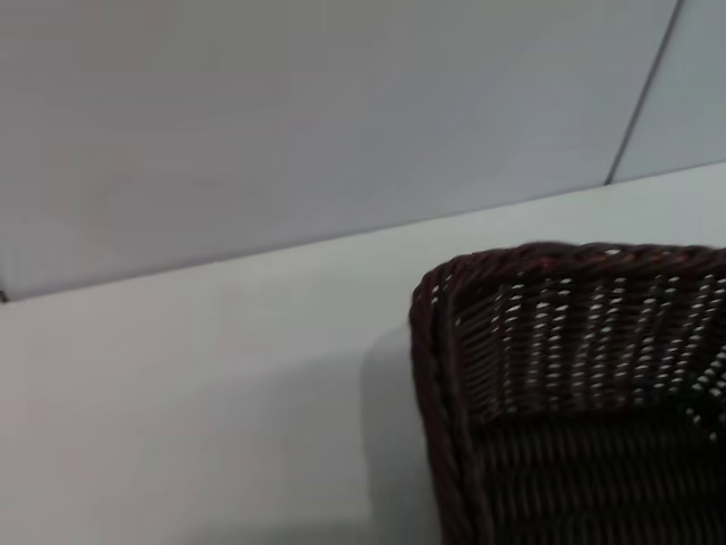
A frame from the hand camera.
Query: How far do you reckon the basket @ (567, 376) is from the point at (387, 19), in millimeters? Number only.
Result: 240
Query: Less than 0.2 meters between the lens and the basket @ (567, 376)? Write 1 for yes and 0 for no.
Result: 0
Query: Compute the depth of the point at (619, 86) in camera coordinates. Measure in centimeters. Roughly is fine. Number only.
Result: 50
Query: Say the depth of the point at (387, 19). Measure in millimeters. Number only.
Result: 408
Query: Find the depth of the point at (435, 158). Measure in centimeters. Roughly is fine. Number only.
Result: 50
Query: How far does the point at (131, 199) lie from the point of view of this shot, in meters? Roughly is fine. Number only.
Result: 0.46
